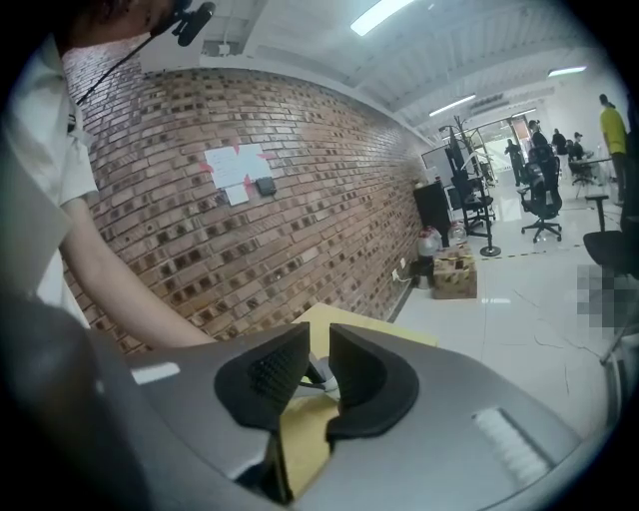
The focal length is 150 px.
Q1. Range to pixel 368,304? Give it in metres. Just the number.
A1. 1.10

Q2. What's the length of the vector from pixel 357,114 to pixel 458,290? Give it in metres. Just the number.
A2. 2.15

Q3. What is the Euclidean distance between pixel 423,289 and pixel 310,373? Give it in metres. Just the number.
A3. 1.73

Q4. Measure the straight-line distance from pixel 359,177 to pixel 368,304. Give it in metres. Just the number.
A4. 1.06

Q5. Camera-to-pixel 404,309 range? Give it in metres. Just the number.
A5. 1.38

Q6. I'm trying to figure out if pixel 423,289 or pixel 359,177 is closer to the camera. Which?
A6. pixel 359,177

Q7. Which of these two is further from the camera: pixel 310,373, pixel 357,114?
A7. pixel 357,114

